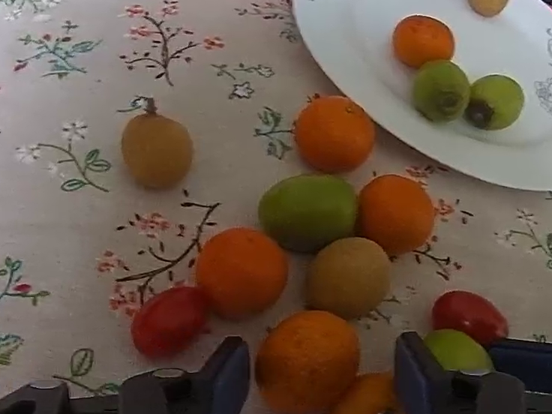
Query: Looking at the picture, what's the actual width of the green fruit seen at (310,211)? (in cm) Use a full sentence.
Result: The green fruit seen at (310,211) is roughly 3.5 centimeters across.
Query: camera to the green fruit seen at (310,211) distance pls
(in cm) Use a full sentence.
Result: From the lens, the green fruit seen at (310,211) is about 19.5 centimeters away.
